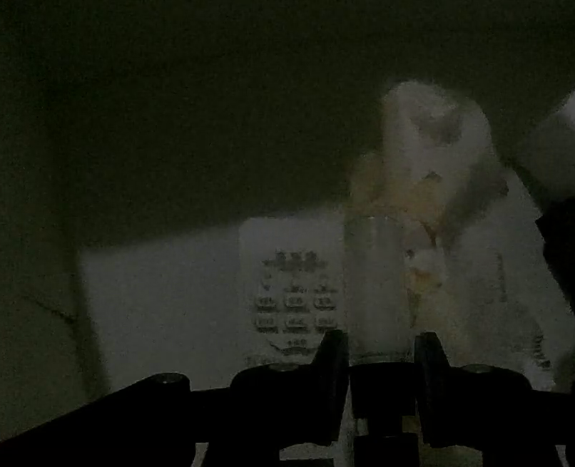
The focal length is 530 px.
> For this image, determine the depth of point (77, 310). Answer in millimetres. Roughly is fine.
~221 mm
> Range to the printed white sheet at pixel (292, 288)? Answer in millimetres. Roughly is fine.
~224 mm
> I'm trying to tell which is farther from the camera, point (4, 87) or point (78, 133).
point (78, 133)
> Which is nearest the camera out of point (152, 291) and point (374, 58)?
point (152, 291)
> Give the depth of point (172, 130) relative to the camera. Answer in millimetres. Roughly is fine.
~248 mm
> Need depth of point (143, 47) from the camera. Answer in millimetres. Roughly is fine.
~240 mm
